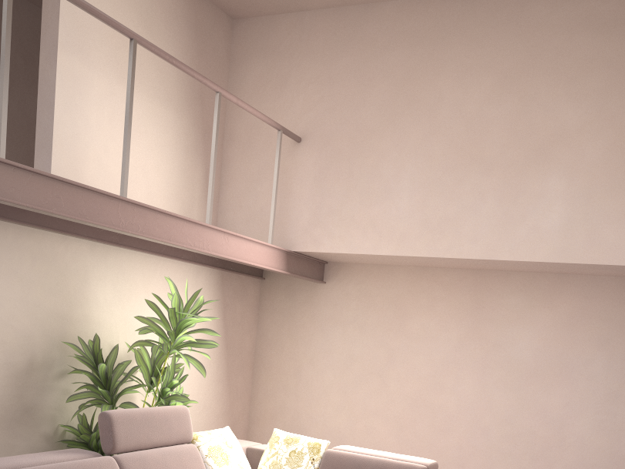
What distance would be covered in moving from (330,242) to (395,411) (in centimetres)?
166

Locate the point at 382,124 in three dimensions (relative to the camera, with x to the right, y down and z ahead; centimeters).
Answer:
(58, -87, 612)

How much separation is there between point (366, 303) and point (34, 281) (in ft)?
9.92

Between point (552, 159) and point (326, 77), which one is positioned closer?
point (552, 159)

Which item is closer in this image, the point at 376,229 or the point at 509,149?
the point at 509,149

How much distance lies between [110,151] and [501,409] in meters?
3.77

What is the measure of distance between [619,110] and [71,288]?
161 inches

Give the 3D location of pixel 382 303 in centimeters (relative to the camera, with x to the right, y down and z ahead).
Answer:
(65, 63, 657)

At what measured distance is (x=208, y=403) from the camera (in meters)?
6.42

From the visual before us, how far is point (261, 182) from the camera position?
21.6 ft

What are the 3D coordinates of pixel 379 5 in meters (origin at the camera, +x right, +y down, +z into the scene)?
(0.56, -1.80, 6.32)

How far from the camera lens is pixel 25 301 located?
4.70 metres

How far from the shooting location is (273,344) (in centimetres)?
704

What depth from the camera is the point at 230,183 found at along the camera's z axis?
6745mm

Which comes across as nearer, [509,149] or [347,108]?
[509,149]

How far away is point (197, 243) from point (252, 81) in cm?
216

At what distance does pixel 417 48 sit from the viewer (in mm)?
6096

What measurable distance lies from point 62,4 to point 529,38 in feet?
10.9

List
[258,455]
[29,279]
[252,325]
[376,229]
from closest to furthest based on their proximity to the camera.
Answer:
[29,279] < [258,455] < [376,229] < [252,325]

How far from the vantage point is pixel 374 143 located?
6.13 m

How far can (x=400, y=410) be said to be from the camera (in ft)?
20.7

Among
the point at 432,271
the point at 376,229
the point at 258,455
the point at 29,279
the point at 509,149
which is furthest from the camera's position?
the point at 432,271

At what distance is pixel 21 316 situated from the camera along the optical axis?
4.67 m
